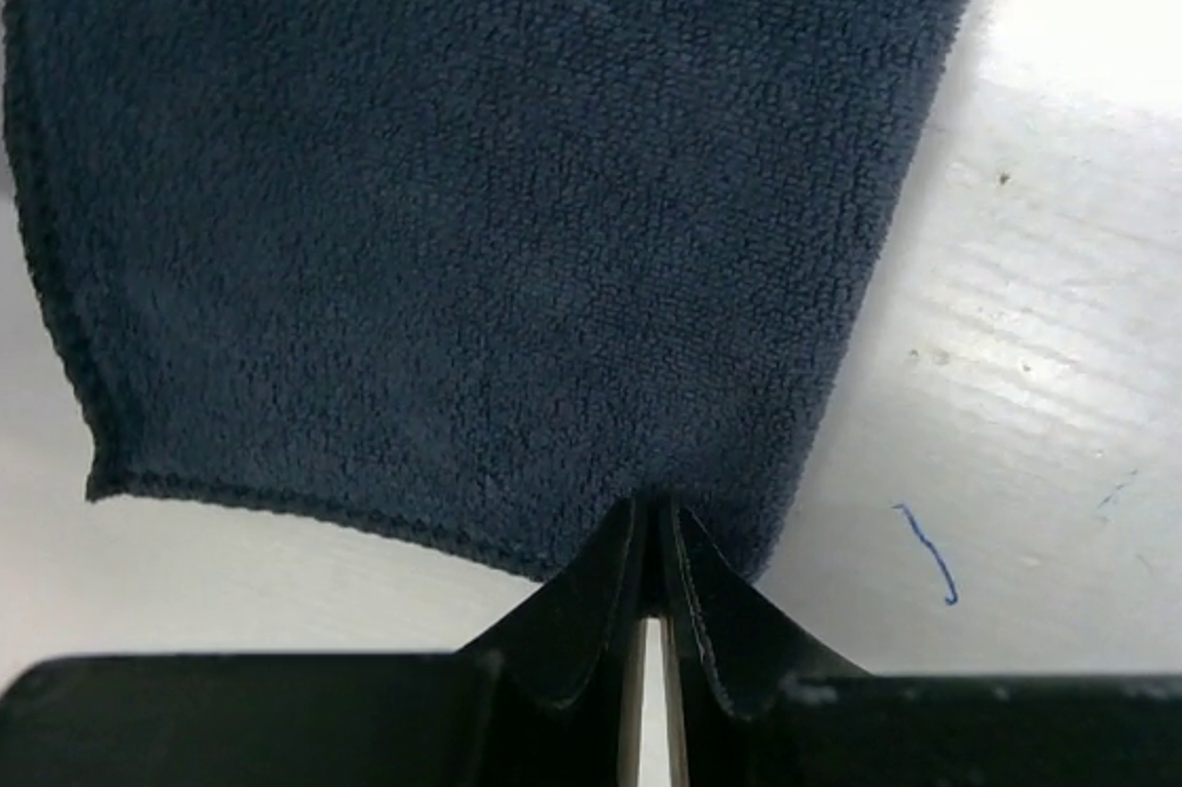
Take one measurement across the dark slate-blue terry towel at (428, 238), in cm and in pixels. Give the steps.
Actual size ~ 14.3 cm
Edge pixels: (24, 238), (879, 238)
Size in pixels = 879 - 24 = 855 px
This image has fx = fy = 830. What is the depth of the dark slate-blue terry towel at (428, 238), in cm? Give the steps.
Depth = focal length * actual size / size in pixels = 830 * 14.3 / 855 = 13.9 cm
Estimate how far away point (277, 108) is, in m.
0.13
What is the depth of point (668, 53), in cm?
11.8
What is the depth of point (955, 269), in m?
0.13
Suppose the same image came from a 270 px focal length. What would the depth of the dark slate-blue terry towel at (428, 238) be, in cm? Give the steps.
Depth = focal length * actual size / size in pixels = 270 * 14.3 / 855 = 4.5 cm
